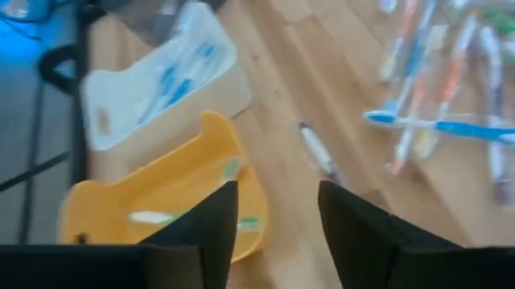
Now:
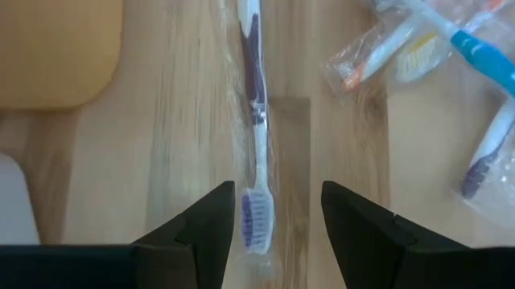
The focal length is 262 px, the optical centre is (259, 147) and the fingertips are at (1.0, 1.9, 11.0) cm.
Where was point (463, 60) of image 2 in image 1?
[450, 134]
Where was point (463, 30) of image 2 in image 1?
[439, 121]
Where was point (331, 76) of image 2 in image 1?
[383, 172]
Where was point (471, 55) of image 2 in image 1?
[452, 131]
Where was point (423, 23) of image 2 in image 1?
[415, 127]
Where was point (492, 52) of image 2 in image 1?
[465, 125]
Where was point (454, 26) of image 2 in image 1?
[434, 122]
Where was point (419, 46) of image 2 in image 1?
[421, 138]
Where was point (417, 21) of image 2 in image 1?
[411, 126]
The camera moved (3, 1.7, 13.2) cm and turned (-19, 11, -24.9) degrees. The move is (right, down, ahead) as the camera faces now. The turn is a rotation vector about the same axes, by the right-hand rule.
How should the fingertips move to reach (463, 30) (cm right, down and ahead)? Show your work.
In image 1: (439, 121)
Lens distortion: small
With the camera's turn undone = (439, 121) rotated by (19, -11, 24.9) degrees = (392, 104)
Shift in y = 104 - 30 = 74 px
Pixels from centre = 104 - 147 = -43 px
Depth = (focal length * move down - pixels from centre * move ahead) / shift = (262 * 1.7 - (-43) * 13.2) / 74 = (445.4 - (-567.6)) / 74 = 1013 / 74 = 13.7 cm
Right of the camera ~ 10.9 cm
Down from the camera ~ -6.1 cm
Offset = (right, down, depth) - fingertips = (10.9, -6.1, 13.7) - (1.0, 1.9, 11.0) = (9.9, -8.0, 2.7) cm
Is that point where the fingertips would close? no
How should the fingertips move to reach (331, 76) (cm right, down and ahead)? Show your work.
In image 1: (383, 172)
Lens distortion: small
With the camera's turn undone = (383, 172) rotated by (19, -11, 24.9) degrees = (324, 124)
Shift in y = 124 - 76 = 48 px
Pixels from centre = 124 - 147 = -23 px
Depth = (focal length * move down - pixels from centre * move ahead) / shift = (262 * 1.7 - (-23) * 13.2) / 48 = (445.4 - (-303.6)) / 48 = 749 / 48 = 15.6 cm
Right of the camera = (x - centre x) * depth / focal length = (331 - 259) * 15.6 / 262 = 4.3 cm
Down from the camera = (y - centre y) * depth / focal length = (76 - 147) * 15.6 / 262 = -4.2 cm
Offset = (right, down, depth) - fingertips = (4.3, -4.2, 15.6) - (1.0, 1.9, 11.0) = (3.3, -6.1, 4.6) cm
Is that point where the fingertips would close? no
